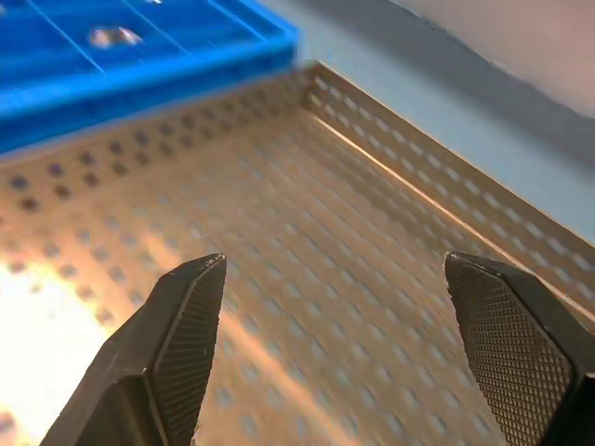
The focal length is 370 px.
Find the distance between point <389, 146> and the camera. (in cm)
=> 28.5
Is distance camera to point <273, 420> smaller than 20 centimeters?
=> Yes.
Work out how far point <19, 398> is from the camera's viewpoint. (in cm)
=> 14.5
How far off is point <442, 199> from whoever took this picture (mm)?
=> 274
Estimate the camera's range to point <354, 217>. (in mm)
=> 251
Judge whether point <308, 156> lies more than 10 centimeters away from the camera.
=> Yes.
